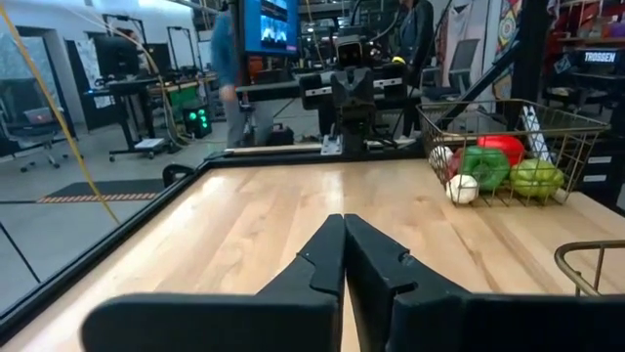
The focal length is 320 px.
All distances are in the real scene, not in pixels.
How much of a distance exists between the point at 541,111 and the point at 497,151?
0.230m

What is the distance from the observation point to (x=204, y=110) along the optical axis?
17.615 ft

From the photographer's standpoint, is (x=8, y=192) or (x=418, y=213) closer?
(x=418, y=213)

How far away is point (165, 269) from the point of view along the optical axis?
1.349 ft

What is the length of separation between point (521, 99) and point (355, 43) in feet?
1.293

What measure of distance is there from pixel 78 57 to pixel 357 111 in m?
6.365

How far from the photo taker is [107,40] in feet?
12.093

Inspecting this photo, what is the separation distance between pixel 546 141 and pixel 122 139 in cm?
594.2

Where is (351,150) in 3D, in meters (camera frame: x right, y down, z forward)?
(0.087, -0.070, 0.765)

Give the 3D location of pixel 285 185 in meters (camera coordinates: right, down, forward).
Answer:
(-0.060, 0.013, 0.648)

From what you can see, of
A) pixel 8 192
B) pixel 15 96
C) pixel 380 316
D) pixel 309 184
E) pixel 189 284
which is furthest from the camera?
pixel 15 96

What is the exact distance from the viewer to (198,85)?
5.565 meters

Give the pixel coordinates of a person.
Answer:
(231, 59)

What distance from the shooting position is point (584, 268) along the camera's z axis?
34.5 centimetres

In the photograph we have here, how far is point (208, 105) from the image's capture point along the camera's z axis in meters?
5.749

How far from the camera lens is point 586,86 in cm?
83.4

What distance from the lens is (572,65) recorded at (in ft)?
2.803

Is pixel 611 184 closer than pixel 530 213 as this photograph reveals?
No
